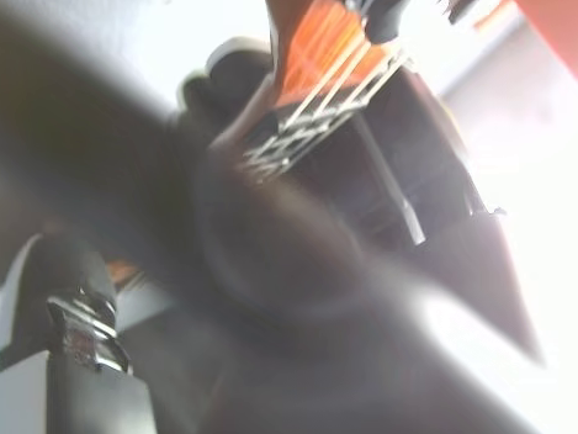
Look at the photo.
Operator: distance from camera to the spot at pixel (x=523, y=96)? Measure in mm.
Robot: 380 mm
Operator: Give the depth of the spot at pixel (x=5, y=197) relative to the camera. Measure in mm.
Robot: 187 mm
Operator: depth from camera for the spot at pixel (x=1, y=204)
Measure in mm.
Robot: 189 mm
